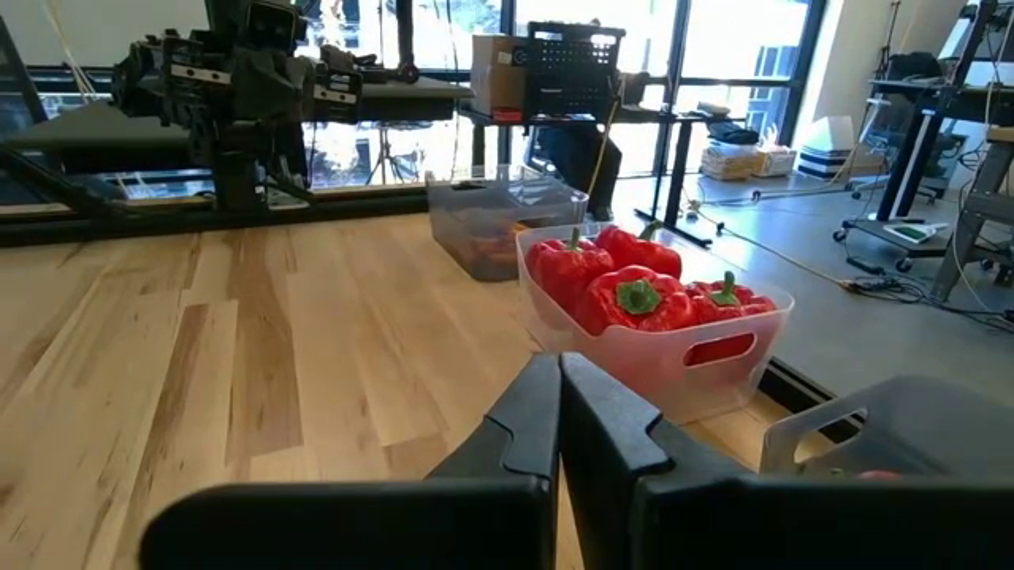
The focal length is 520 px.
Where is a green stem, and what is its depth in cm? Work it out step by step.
Location: (639, 300)
Edges: (617, 302), (659, 293)
Apparent size = √((659 − 617)² + (302 − 293)²) = 43 px
Real size ≈ 2.8 cm
Depth = focal length × real size ÷ apparent size = 520 × 2.8 ÷ 43 = 33.9 cm
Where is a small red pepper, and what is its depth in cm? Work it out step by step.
Location: (631, 247)
Edges: (600, 236), (673, 250)
Apparent size = √((673 − 600)² + (250 − 236)²) = 74 px
Real size ≈ 6.2 cm
Depth = focal length × real size ÷ apparent size = 520 × 6.2 ÷ 74 = 43.6 cm
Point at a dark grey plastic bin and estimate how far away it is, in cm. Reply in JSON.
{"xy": [935, 433], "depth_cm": 25.8}
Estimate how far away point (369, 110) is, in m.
1.01
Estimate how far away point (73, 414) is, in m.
0.33
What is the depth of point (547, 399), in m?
0.08
